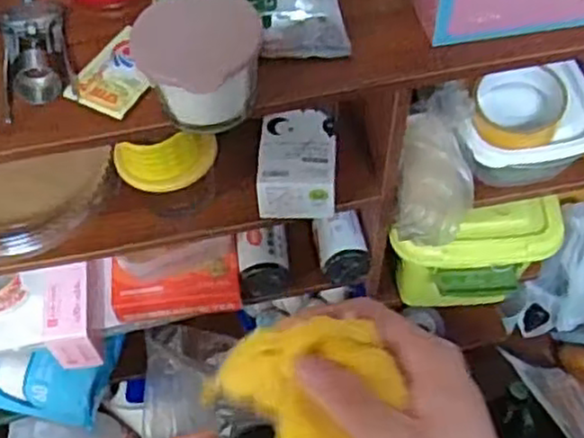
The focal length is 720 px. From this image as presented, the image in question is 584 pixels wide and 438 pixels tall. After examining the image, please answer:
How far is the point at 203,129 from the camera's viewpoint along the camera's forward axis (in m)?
0.55

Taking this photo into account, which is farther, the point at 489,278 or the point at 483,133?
the point at 489,278

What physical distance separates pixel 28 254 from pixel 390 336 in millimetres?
463

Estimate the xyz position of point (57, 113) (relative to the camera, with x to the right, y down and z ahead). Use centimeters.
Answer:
(-18.5, -8.3, 55.9)

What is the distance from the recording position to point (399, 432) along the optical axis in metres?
0.34

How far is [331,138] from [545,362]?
0.80 m

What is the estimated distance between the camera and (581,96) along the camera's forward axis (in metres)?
0.72

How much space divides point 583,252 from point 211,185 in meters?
0.71

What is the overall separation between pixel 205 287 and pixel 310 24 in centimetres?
33.6

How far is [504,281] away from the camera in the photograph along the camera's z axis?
0.78 m

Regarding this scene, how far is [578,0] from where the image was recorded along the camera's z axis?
22.33 inches

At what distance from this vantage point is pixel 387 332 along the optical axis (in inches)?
14.24

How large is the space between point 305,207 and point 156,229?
0.530ft

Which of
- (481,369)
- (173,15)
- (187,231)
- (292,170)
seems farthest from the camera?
(481,369)

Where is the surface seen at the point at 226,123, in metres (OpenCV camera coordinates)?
(-0.051, -0.074, 0.555)

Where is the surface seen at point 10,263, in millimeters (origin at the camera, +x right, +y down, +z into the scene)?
(-280, 45, 703)

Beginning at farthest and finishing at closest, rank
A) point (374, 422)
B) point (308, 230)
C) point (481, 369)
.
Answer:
point (481, 369) > point (308, 230) > point (374, 422)

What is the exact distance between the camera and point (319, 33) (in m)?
0.58

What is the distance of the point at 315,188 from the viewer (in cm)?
66.3

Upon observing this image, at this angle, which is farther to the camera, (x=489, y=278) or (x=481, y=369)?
(x=481, y=369)

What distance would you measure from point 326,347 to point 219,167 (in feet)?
1.28

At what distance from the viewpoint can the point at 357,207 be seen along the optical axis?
0.82 m

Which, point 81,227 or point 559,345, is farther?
point 559,345
